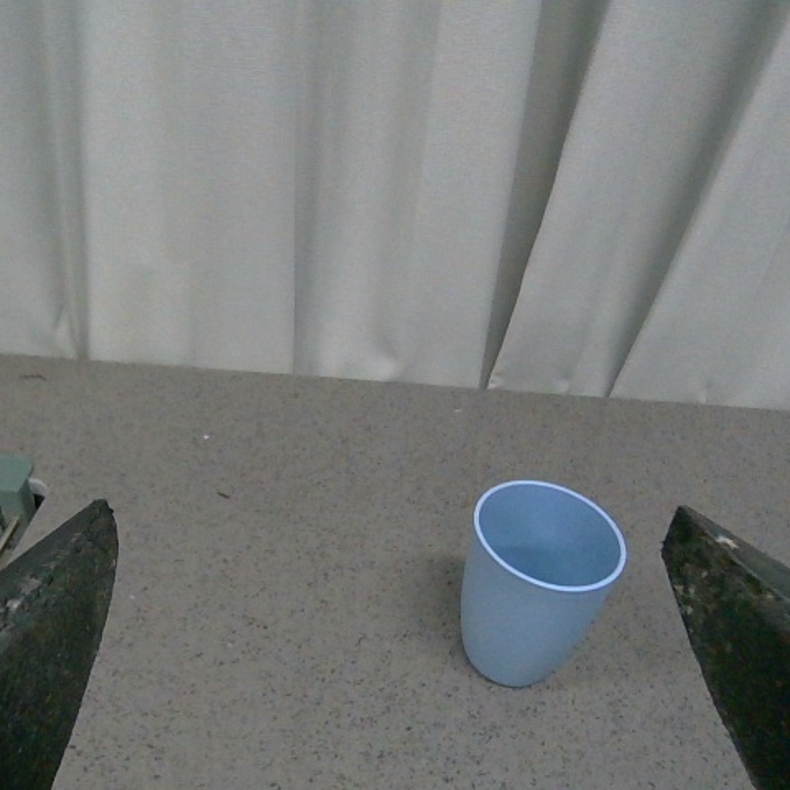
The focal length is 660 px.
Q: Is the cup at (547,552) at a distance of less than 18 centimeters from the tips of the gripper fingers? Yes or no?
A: no
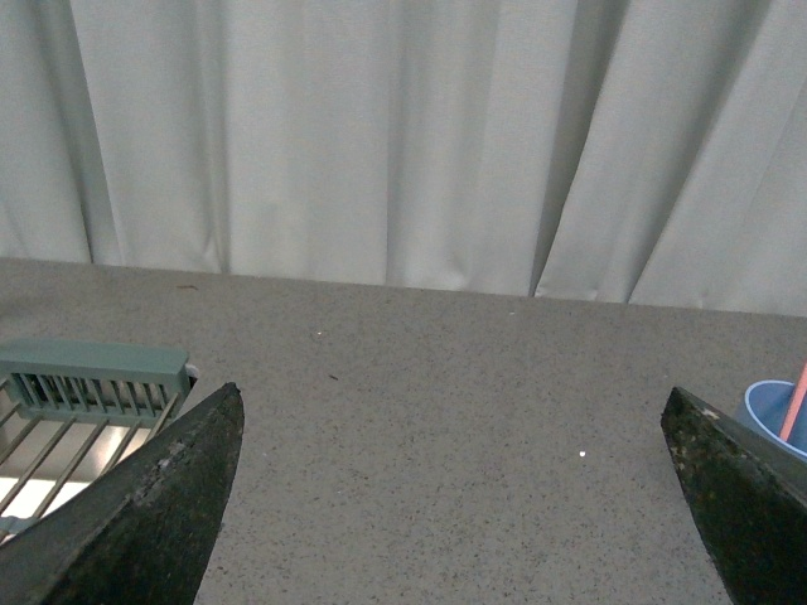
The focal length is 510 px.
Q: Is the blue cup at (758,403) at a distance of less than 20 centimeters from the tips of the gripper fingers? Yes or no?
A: no
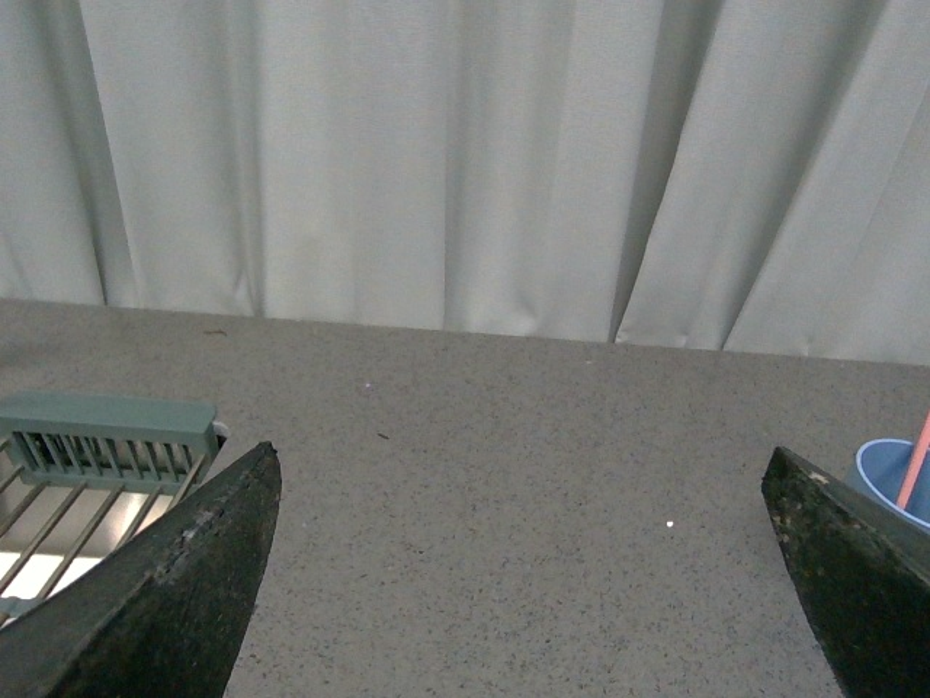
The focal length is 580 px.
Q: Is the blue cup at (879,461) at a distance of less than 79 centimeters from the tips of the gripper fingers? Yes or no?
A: yes
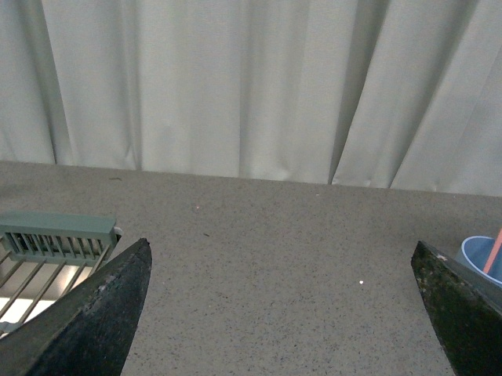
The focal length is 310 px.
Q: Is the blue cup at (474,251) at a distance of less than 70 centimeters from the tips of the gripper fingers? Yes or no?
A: yes
